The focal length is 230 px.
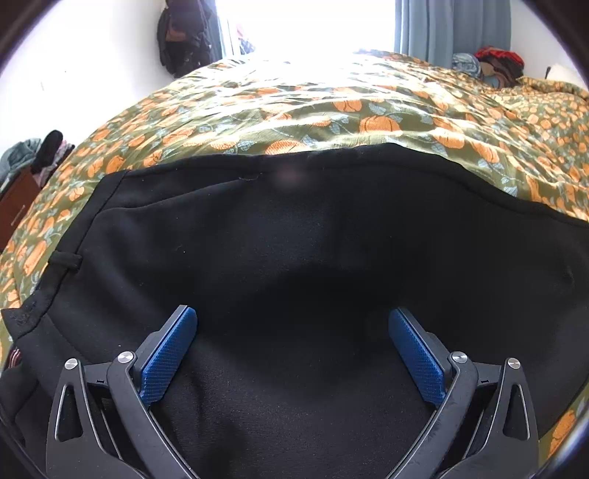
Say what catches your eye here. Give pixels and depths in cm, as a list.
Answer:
- flowered bedspread [331, 110]: 21.6 cm

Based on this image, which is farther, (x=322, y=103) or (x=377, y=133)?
(x=322, y=103)

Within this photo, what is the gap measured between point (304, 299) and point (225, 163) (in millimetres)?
111

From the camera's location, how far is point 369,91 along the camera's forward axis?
296 millimetres

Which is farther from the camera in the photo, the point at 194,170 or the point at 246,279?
the point at 194,170

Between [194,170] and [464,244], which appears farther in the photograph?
[194,170]

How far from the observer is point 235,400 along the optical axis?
0.236ft

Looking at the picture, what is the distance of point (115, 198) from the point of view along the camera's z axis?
0.14 meters

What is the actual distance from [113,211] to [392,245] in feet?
0.62

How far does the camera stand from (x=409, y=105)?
228 millimetres

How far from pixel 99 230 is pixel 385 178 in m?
0.20

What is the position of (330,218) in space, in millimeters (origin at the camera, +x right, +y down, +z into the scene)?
(21, -13, 114)

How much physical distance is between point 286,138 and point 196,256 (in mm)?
127

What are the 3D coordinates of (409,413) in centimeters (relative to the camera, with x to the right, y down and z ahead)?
(4.7, 6.6, 6.0)

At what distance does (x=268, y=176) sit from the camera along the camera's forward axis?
13.5 cm

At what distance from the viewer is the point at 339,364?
8.1 cm

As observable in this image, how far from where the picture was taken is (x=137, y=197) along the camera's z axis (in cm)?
14.0

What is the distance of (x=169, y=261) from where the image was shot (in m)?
0.11
